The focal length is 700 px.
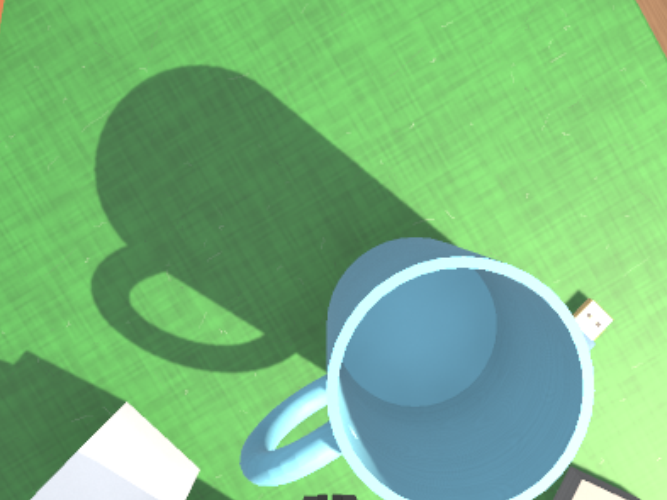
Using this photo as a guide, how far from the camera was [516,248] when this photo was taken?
280 mm

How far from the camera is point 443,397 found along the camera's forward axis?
0.918ft

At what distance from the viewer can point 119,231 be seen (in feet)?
0.913

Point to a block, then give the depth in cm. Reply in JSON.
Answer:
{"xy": [111, 495], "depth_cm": 24.4}

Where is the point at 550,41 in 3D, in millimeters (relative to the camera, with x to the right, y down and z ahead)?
(86, -83, 274)

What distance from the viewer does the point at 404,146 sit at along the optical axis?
27.7 centimetres

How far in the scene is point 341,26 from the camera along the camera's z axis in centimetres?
27.3

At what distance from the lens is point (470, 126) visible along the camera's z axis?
0.907 feet

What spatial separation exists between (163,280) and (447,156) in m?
0.123

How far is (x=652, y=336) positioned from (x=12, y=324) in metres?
0.258

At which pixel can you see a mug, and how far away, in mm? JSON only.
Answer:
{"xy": [438, 385], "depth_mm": 280}

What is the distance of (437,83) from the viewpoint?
275 mm

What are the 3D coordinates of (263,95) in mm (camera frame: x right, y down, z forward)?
(-27, -61, 275)

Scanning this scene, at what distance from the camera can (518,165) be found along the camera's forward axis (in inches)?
10.94
